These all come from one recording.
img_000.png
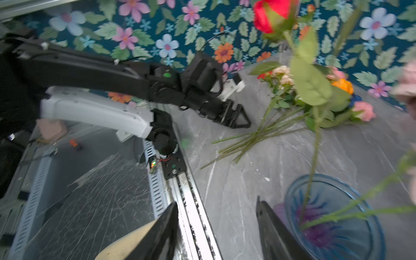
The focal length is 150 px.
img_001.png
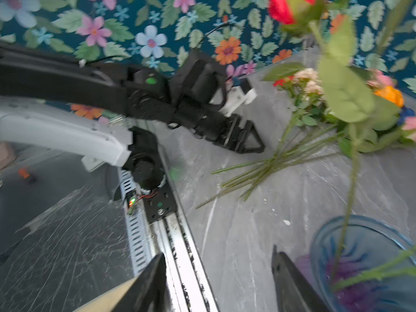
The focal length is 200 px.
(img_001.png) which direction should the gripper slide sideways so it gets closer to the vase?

right

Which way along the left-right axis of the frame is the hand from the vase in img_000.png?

left

